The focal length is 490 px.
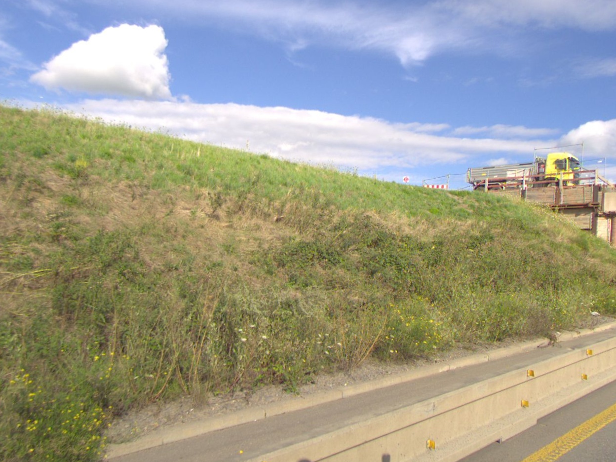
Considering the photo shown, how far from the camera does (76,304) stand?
266 inches

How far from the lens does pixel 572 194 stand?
3603 centimetres

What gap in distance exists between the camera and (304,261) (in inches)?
481

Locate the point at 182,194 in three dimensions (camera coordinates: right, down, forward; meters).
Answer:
(-3.49, -0.97, 13.51)

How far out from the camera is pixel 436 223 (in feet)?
70.4

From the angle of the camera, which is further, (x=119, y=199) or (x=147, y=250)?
(x=119, y=199)

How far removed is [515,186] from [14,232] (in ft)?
123

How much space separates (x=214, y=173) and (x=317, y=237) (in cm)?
632

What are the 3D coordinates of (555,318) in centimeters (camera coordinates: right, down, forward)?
(443, 151, 893)

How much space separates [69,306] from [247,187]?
36.4ft

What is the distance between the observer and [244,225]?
1394 centimetres

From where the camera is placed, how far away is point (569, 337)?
8864 mm

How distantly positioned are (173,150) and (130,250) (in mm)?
8935

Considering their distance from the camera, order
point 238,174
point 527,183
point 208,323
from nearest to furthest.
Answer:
point 208,323 → point 238,174 → point 527,183

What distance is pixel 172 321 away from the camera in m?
6.07

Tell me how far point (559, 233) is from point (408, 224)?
1195 cm

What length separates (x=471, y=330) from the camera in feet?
26.1

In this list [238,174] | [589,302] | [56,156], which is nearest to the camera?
[589,302]

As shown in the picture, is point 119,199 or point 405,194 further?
point 405,194

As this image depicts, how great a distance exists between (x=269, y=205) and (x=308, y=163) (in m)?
10.5

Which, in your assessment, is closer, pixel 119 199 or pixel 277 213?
pixel 119 199

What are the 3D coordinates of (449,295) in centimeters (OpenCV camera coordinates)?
(235, 104, 821)

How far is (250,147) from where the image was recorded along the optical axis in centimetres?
2438
